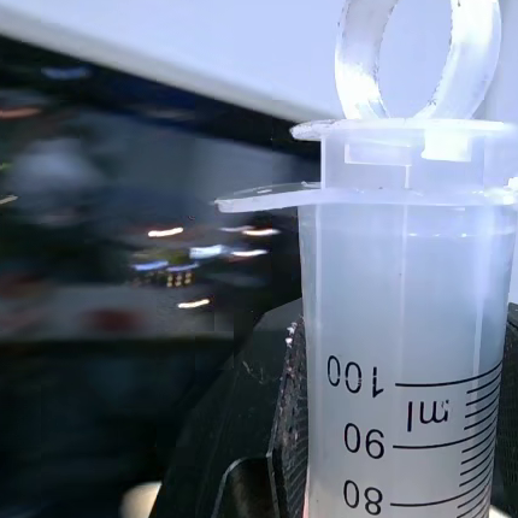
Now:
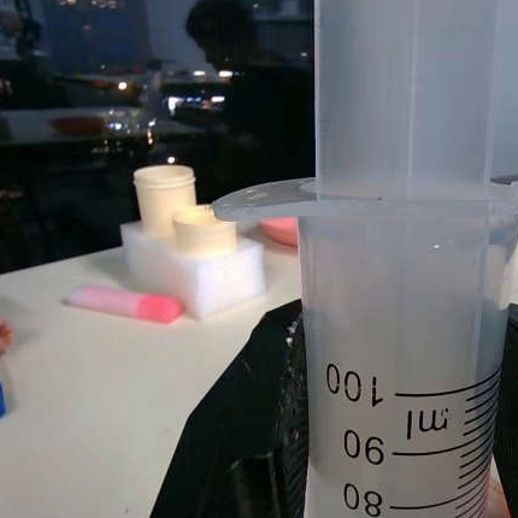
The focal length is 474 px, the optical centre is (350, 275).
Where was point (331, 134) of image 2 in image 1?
moved
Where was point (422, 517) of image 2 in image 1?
moved
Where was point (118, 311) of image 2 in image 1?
out of view
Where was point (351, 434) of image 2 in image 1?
moved
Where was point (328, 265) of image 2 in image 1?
moved
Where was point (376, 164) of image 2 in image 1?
moved
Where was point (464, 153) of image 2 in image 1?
moved
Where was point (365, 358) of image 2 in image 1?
moved
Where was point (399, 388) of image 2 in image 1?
moved
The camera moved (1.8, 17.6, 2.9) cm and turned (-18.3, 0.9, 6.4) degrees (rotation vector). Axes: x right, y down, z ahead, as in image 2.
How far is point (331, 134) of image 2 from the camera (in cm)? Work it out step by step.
In image 1: it moved, so can't triangulate
Estimated depth ≈ 7.2 cm
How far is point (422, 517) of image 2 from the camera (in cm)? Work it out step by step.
In image 1: it moved, so can't triangulate
Estimated depth ≈ 7.9 cm
